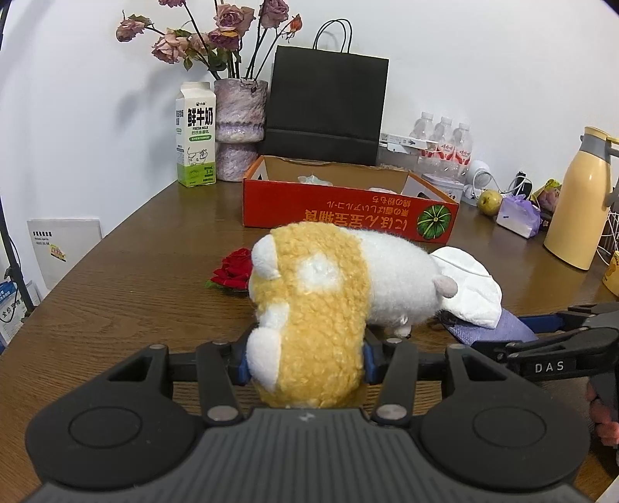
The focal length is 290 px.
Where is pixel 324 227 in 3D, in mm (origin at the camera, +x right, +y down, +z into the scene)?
(8, -15, 136)

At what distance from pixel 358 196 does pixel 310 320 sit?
30.4cm

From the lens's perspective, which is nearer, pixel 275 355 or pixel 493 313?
pixel 275 355

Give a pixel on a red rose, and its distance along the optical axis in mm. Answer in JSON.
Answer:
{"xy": [232, 269], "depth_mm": 254}

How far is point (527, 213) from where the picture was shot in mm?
522

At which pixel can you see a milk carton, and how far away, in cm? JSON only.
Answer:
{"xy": [195, 135], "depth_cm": 53.0}

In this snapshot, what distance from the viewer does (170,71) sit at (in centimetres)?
57.8

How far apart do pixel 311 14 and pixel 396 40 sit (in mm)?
231

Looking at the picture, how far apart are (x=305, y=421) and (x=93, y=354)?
211 millimetres

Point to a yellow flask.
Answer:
(580,197)

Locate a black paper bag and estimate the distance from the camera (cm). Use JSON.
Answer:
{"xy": [325, 112], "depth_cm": 57.0}

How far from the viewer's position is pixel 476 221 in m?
0.57

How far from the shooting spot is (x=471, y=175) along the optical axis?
2.284 ft

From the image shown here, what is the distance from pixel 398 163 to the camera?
0.64 meters

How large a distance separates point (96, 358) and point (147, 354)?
0.15m

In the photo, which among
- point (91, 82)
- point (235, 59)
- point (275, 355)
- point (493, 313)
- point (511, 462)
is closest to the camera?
point (511, 462)

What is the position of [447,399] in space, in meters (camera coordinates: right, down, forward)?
(0.035, 0.036, 0.060)

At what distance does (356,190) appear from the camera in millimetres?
381

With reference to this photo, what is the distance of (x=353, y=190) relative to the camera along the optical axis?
1.254 ft

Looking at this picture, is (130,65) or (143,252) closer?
(143,252)

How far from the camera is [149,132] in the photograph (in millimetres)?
651
